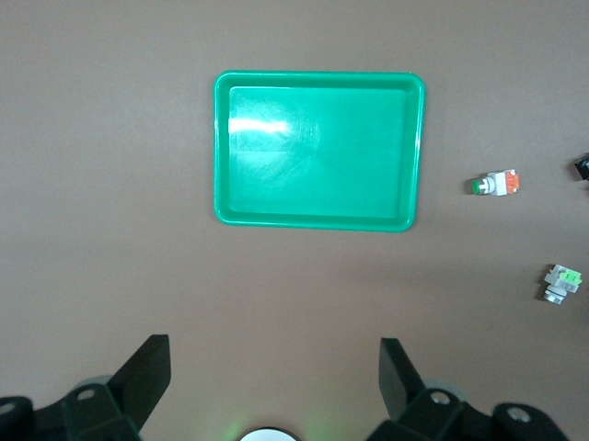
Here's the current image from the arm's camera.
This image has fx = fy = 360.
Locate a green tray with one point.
[312, 77]
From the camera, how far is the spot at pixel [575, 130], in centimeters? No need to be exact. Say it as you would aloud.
Fifty-seven centimetres.
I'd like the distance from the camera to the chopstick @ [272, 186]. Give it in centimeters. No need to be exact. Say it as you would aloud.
Chopstick not visible.
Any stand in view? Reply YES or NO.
NO.
